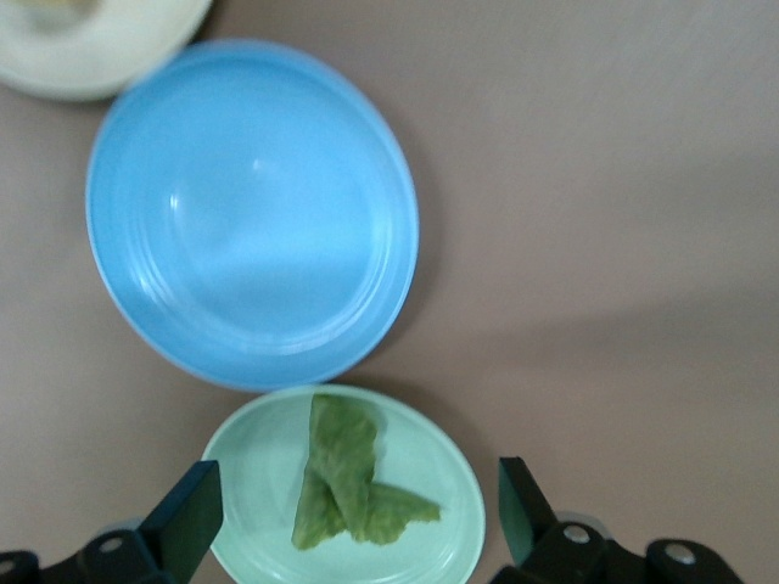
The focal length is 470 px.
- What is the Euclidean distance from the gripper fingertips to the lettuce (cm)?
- ~14.8 cm
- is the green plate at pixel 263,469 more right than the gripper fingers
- no
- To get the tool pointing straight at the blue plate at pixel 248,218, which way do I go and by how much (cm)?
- left by 7.6 cm / up by 9.1 cm
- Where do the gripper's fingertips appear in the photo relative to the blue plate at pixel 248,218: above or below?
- below
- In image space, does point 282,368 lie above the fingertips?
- yes
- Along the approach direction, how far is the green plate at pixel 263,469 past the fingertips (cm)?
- ~15.9 cm
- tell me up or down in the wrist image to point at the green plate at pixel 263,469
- down
